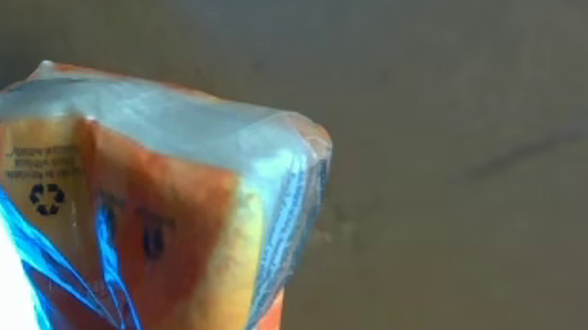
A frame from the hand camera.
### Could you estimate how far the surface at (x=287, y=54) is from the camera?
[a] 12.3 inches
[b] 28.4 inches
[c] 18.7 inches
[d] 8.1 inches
[d] 8.1 inches

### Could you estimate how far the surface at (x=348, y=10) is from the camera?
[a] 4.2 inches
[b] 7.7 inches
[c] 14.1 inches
[b] 7.7 inches

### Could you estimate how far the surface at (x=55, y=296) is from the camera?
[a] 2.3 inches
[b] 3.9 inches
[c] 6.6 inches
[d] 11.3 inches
[b] 3.9 inches

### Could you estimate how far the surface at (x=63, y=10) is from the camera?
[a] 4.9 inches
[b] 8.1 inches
[b] 8.1 inches

